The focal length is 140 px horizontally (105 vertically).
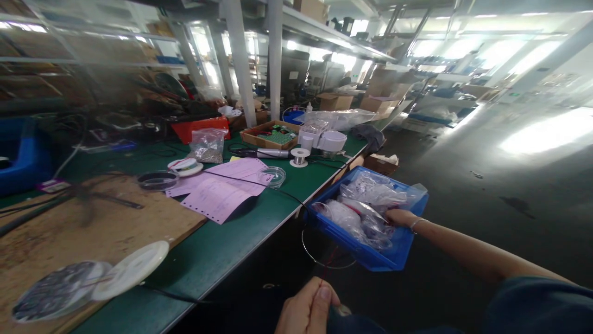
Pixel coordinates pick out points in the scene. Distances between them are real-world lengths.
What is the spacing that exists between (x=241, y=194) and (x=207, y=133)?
1.212 feet

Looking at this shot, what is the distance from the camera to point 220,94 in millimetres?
698

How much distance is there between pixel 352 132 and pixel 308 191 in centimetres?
48.5

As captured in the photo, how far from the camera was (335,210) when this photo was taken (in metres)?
0.480

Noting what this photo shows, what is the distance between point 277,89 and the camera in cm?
59.8

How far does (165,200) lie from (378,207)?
63.7 centimetres

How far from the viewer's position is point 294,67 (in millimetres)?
891

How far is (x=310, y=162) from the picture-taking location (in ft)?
1.548

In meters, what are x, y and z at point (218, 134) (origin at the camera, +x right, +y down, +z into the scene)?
(-0.267, -0.138, 0.489)

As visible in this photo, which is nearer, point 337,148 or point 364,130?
point 337,148

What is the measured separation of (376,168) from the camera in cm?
155.2

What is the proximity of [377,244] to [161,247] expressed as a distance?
0.479m

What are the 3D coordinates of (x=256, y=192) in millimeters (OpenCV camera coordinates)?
(-101, 85, 351)

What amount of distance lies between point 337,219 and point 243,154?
404 mm

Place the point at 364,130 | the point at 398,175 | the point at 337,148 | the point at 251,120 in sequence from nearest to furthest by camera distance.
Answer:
the point at 337,148 → the point at 251,120 → the point at 364,130 → the point at 398,175

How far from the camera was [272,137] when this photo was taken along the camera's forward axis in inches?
22.69

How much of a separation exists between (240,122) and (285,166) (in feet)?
1.228

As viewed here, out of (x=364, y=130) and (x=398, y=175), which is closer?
(x=364, y=130)

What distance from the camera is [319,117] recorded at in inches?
26.23

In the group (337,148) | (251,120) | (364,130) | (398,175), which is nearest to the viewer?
(337,148)

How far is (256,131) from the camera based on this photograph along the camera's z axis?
58.3 cm

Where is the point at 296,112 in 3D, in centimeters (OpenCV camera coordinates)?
(-0.6, -38.4, 79.3)

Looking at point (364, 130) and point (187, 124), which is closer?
point (187, 124)
